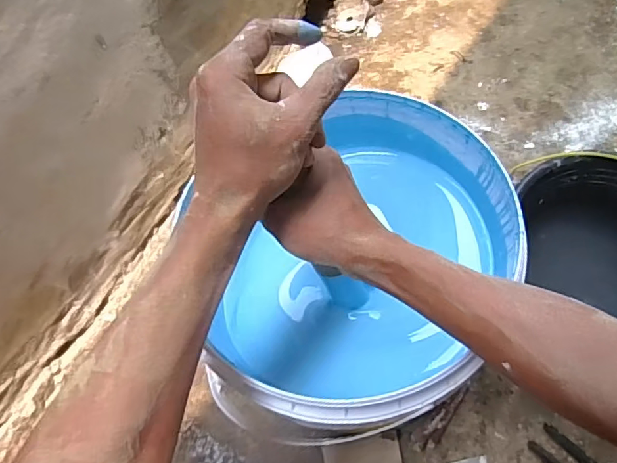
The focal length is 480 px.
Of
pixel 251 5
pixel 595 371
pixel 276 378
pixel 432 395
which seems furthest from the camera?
pixel 251 5

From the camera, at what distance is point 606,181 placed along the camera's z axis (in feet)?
2.097

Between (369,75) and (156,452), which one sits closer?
(156,452)

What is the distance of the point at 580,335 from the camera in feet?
0.885

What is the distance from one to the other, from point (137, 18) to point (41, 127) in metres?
0.189

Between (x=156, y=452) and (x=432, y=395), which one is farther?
(x=432, y=395)

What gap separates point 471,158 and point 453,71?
1.897 ft

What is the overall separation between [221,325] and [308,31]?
0.311 m

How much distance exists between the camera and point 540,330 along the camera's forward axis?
281 mm

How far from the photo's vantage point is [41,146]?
62.9 centimetres

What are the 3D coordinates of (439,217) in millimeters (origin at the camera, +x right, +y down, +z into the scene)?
(166, -19, 587)

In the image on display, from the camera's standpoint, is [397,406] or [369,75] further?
[369,75]

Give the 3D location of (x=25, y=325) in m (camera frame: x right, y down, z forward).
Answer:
(-0.353, 0.115, 0.731)

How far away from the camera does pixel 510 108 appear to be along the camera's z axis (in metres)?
0.890

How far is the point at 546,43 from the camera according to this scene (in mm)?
959

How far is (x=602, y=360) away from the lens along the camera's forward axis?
260 mm

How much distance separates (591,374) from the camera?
0.263 metres

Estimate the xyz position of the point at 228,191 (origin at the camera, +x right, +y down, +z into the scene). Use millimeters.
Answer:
(-44, -25, 302)

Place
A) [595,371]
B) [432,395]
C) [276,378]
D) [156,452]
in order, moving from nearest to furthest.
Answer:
[595,371] → [156,452] → [432,395] → [276,378]

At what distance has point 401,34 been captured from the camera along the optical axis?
3.392ft

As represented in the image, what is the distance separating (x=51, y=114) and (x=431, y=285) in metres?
0.514

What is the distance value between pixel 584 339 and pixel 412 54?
867 mm

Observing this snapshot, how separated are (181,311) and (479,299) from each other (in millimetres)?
178
